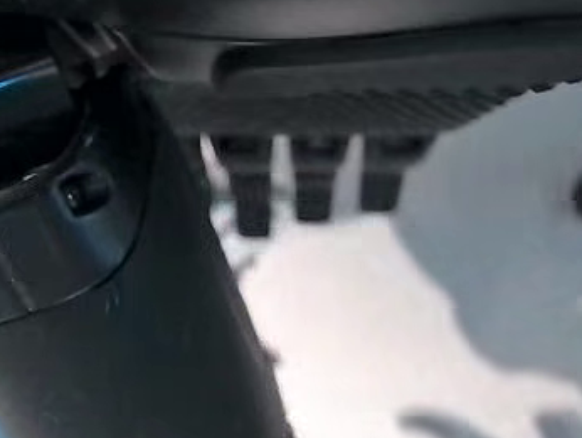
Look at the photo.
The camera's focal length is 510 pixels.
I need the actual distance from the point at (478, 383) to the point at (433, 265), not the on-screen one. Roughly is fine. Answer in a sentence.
They're about 16 cm apart.
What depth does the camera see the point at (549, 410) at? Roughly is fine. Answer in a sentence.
The point at (549, 410) sits about 59 cm away.
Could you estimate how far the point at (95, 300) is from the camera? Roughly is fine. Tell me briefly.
Estimated at 7 cm.
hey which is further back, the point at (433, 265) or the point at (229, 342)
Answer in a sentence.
I'd go with the point at (433, 265).
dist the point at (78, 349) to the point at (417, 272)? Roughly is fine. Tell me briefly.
60 cm
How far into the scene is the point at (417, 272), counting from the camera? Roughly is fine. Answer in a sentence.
It's about 64 cm away.
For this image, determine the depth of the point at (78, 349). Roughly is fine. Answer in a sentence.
The point at (78, 349) sits about 7 cm away.
